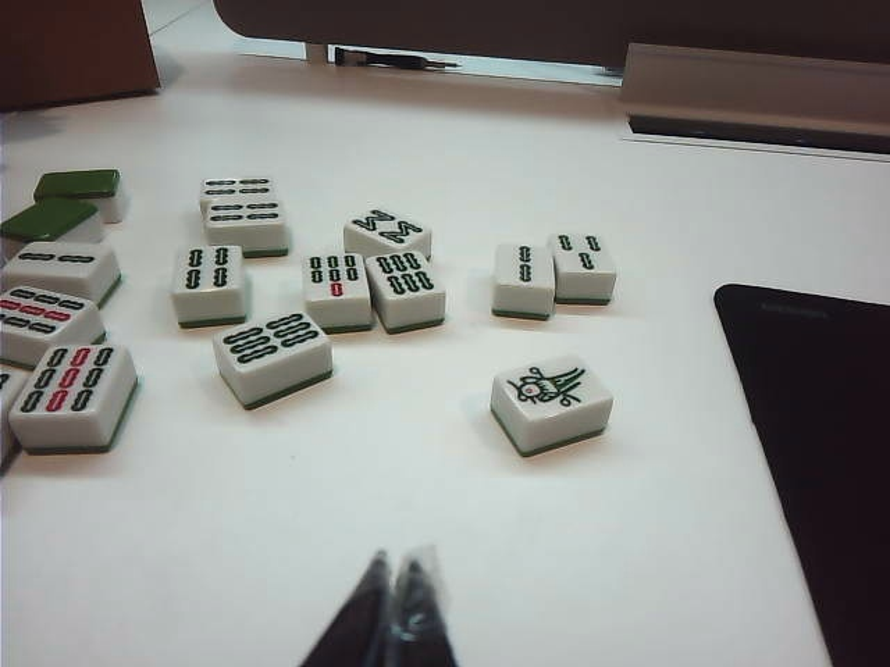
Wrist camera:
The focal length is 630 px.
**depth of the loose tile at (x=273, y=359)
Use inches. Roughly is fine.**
11in

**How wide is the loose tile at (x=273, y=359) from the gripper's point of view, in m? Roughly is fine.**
0.05m

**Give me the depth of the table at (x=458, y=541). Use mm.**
235mm

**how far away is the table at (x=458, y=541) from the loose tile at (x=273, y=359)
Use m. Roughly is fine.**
0.11m

